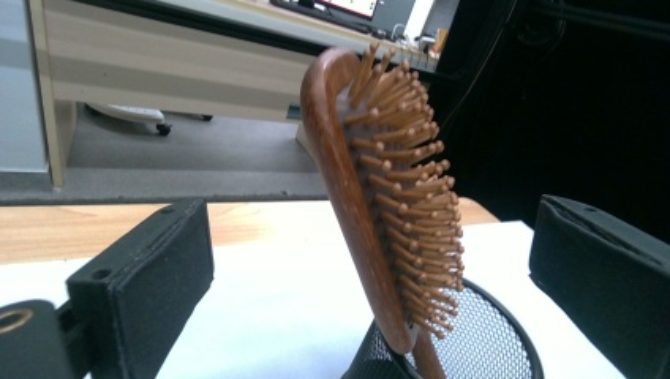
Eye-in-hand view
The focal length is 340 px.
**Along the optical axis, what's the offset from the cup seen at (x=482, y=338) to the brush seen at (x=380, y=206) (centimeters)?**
-8.6 cm.

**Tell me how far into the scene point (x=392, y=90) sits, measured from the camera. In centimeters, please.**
11.3 cm.

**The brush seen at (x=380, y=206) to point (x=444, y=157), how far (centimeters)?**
139.2 cm.

